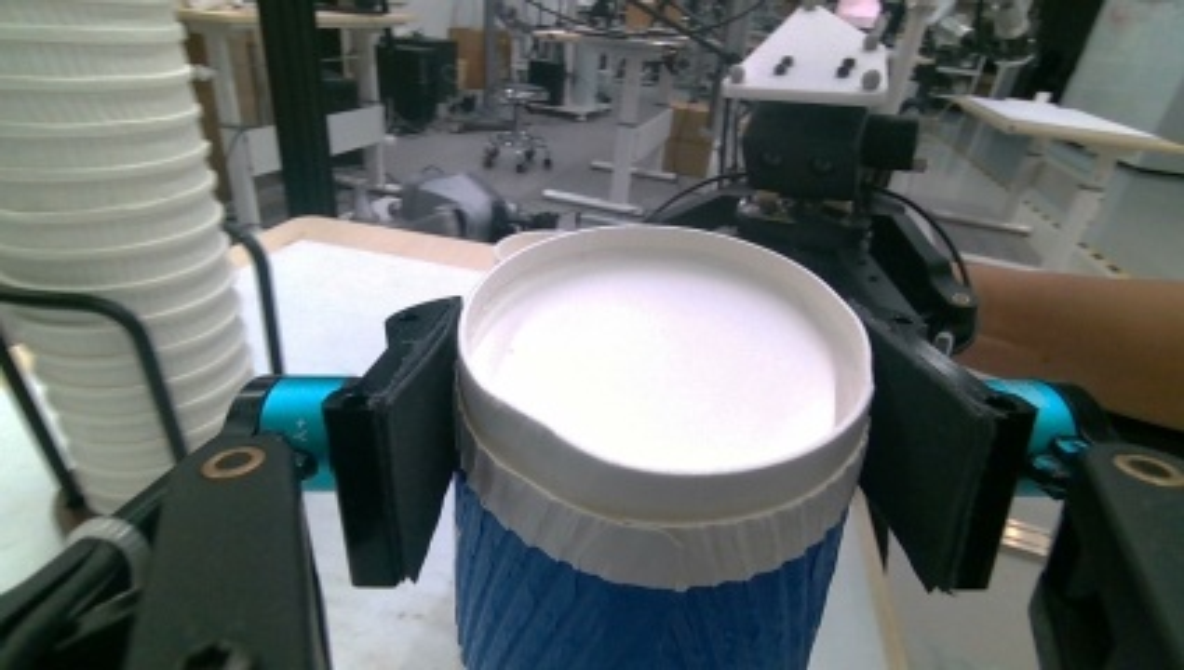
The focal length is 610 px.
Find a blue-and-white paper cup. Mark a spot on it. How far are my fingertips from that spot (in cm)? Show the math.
Where the fingertips would meet: pixel (643, 374), depth ~ 11.4 cm
Blue-and-white paper cup: pixel (663, 386), depth ~ 8.7 cm
Forward = object depth - fingertip depth = 8.7 - 11.4 = -2.7 cm
Right of the fingertips ~ 0.0 cm
Down from the fingertips ~ 0.0 cm
Straight-line distance = sqrt(forward**2 + right**2 + down**2) = sqrt((-2.7)**2 + 0.0**2 + 0.0**2) = 2.7 cm
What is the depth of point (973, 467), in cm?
7.2
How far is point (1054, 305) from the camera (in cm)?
28.3
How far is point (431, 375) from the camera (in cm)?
8.5
